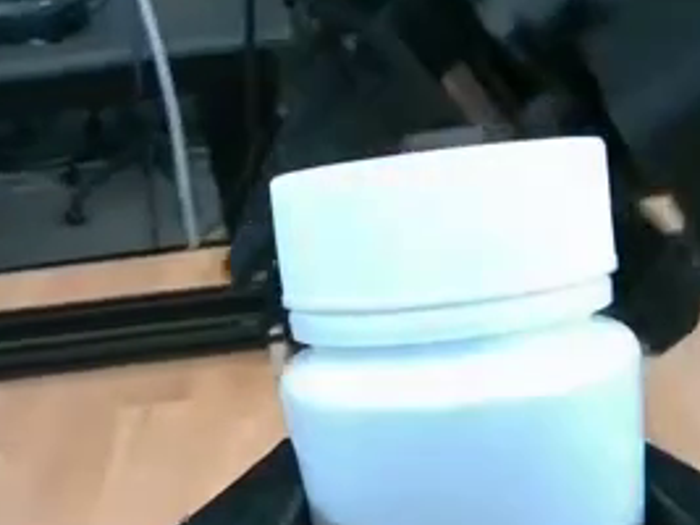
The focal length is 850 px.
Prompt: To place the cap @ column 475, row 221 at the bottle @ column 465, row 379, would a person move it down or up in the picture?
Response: down

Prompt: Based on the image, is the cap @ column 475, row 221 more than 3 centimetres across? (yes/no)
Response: No.

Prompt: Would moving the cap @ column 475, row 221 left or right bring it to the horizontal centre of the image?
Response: left

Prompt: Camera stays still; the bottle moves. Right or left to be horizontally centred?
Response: left

